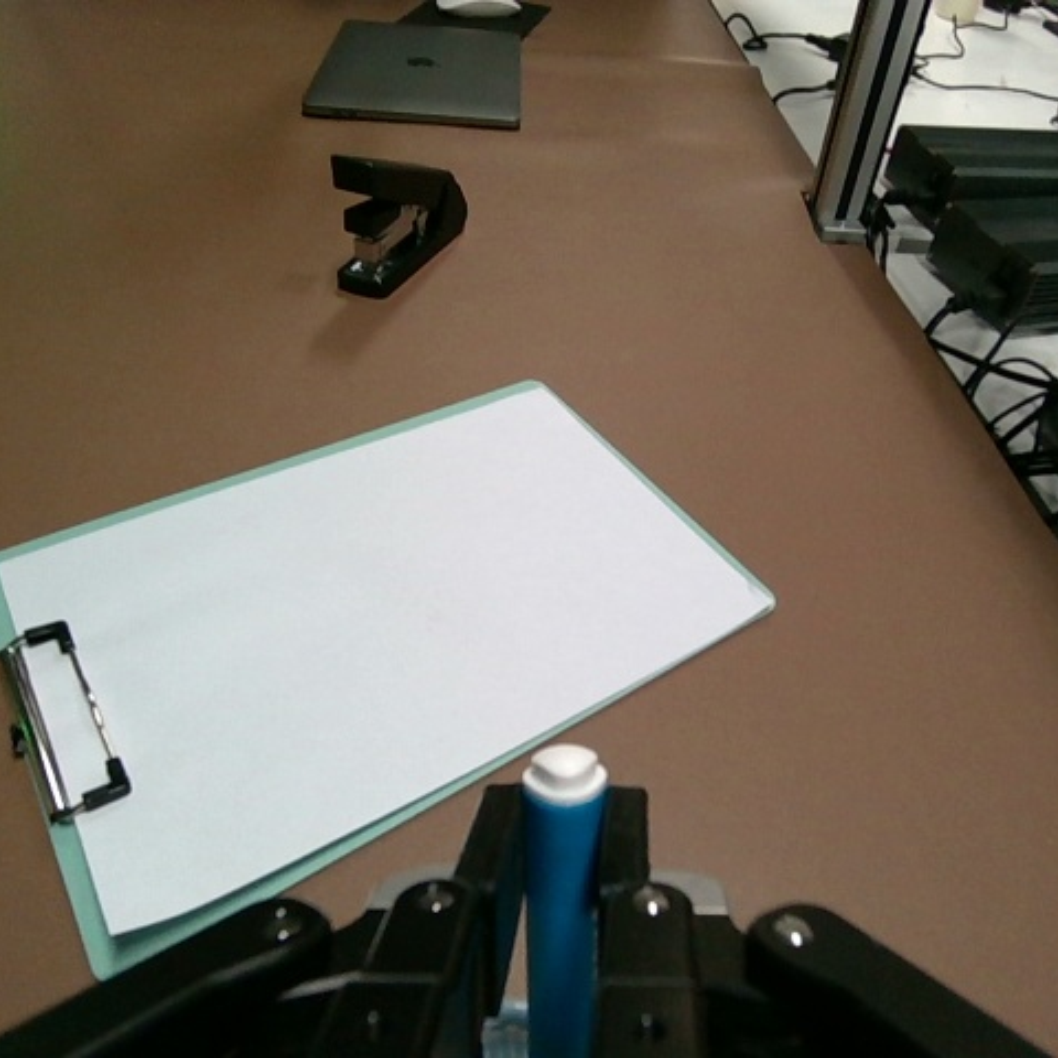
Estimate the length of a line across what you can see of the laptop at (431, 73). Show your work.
Physical span ≈ 20.9 cm
Edge pixels: (320, 67), (518, 79)
Apparent span = √((518 − 320)² + (79 − 67)²) = 198 px
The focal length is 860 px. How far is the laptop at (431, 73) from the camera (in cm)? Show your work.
Depth = focal length × physical span / apparent span = 860 × 20.9 / 198 = 90.8 cm
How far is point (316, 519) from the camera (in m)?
0.43
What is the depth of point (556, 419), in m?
0.51
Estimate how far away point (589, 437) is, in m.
0.50
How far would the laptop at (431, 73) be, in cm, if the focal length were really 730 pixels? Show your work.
Depth = focal length × physical span / apparent span = 730 × 20.9 / 198 = 77.1 cm
